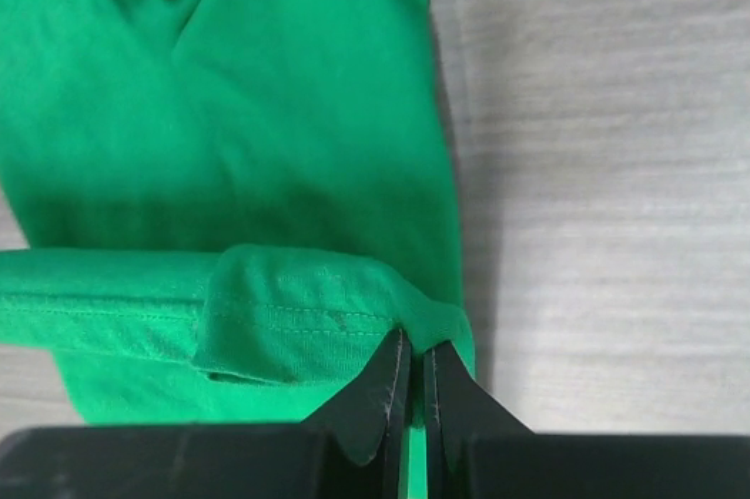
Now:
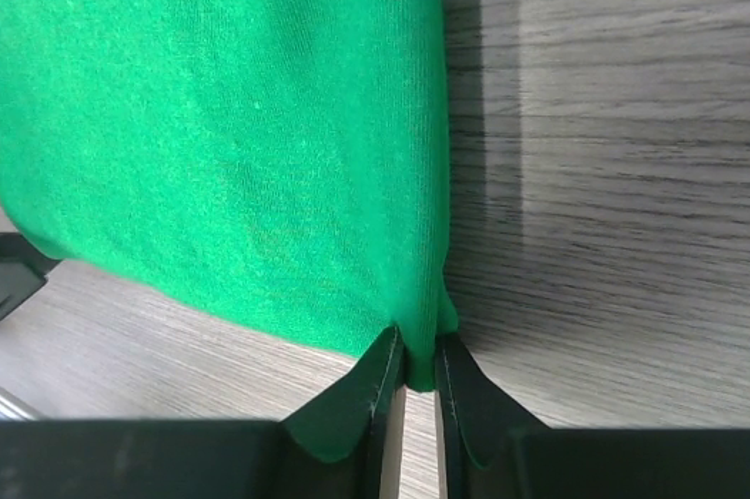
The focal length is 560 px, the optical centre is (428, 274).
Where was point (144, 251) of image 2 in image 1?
hidden
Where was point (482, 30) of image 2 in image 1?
[494, 314]
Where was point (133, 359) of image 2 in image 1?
out of view
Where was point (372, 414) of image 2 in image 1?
on the gripper
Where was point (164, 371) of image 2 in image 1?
out of view
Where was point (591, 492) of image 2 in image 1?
on the gripper
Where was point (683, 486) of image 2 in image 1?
on the gripper
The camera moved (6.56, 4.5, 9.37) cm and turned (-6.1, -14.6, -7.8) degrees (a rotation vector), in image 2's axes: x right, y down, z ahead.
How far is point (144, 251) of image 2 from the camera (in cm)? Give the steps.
In image 1: hidden, so can't triangulate
Depth by eye: about 18.6 cm
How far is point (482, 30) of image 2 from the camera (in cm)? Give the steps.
In image 1: (494, 314)
Lens distortion: small
With the camera's turn undone = (494, 314) rotated by (6.1, 14.6, 7.8) degrees = (643, 274)
Disparity in y = 274 - 30 = 244 px
Pixels from centre = 274 - 274 = 0 px
Depth = (focal length * move down - pixels from centre * move ahead) / disparity = (560 * 4.5 - 0 * 9.37) / 244 = (2520 - 0) / 244 = 2520 / 244 = 10.3 cm
